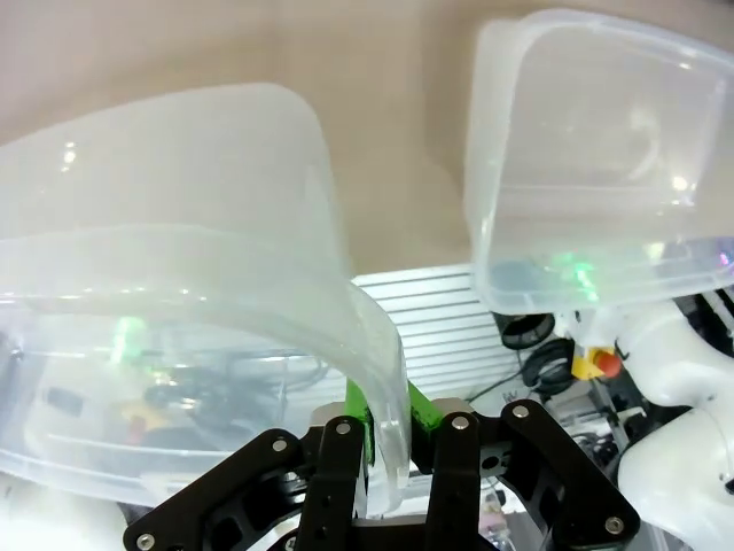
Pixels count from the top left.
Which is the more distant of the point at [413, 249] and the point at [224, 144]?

The point at [413, 249].

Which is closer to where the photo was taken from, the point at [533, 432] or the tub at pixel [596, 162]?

The point at [533, 432].

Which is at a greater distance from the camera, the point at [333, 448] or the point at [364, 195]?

The point at [364, 195].

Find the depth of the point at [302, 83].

264 mm.

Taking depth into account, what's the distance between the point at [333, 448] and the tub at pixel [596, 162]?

342 mm.

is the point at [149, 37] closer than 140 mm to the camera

No.

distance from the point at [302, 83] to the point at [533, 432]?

259 mm.

